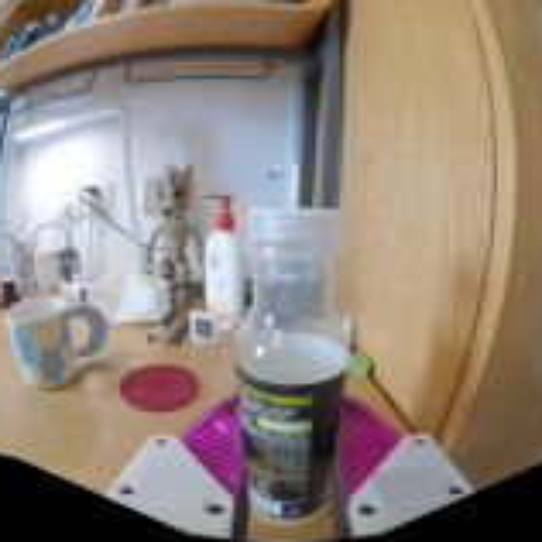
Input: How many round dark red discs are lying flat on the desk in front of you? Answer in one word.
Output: One
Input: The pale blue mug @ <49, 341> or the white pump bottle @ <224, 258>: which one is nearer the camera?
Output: the pale blue mug
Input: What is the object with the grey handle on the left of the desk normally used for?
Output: It is normally used for drinking hot or cold drinks.
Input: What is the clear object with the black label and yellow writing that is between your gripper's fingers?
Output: It is a clear bottle with a lid.
